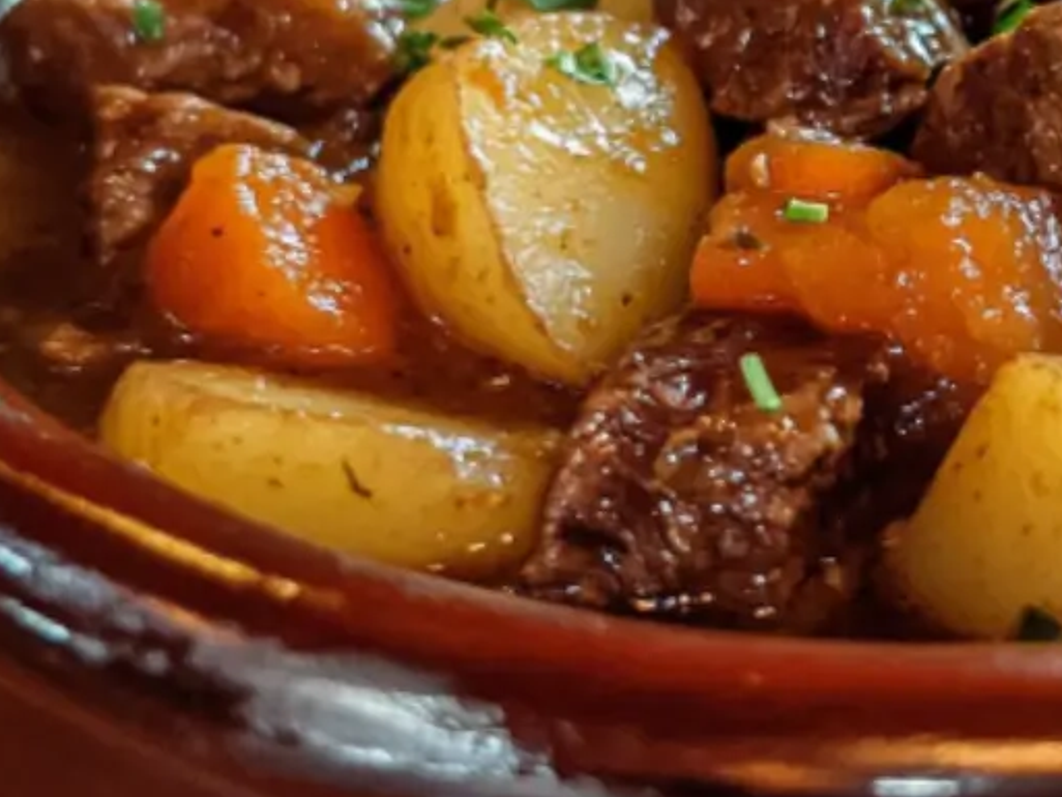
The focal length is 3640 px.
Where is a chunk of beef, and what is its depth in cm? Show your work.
Position in the image: (735, 473)
Edges: (526, 564), (949, 398)
Size in the image = sqrt((949 - 526)**2 + (564 - 398)**2) = 454 px
Real size ~ 3.5 cm
Distance = focal length * real size / size in the image = 3640 * 3.5 / 454 = 28.1 cm
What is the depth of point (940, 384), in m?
0.294
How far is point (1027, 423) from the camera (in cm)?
27.9
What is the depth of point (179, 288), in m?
0.313
